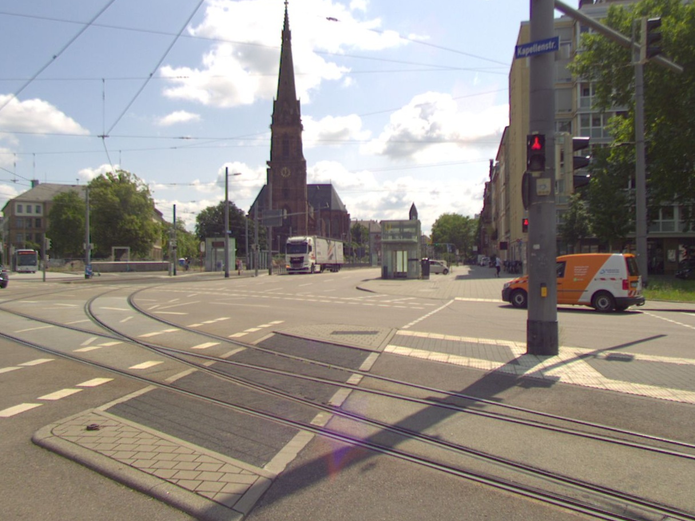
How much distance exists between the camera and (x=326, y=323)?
14.3m

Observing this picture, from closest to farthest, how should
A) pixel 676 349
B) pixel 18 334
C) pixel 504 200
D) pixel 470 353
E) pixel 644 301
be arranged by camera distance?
pixel 470 353
pixel 676 349
pixel 18 334
pixel 644 301
pixel 504 200

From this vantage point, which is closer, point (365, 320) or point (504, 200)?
point (365, 320)

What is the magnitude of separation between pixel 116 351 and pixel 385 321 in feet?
24.4

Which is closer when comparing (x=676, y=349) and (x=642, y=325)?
(x=676, y=349)

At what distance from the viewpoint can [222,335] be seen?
12327 millimetres

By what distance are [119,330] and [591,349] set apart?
10.3 metres

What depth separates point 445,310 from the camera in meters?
20.3

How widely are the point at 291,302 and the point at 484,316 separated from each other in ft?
28.3

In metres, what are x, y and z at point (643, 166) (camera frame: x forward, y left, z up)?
(42.87, -22.12, 6.83)

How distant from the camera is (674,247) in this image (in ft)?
164

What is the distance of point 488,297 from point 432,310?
7.48 meters

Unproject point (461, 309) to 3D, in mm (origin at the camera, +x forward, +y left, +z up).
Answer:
(20900, -4150, -1734)

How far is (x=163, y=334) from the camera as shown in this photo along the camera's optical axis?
1270 centimetres

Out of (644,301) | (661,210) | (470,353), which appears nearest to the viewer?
(470,353)

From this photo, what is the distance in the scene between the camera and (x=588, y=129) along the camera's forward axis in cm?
5022

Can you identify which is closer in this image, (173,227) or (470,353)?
(470,353)

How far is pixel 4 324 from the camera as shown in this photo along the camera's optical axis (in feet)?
49.8

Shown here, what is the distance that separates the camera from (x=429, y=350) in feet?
31.7

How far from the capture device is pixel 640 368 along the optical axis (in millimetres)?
7813

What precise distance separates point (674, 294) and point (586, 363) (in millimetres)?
18342

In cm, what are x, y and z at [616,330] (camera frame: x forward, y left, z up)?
(1336, -625, -158)

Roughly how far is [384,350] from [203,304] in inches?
537
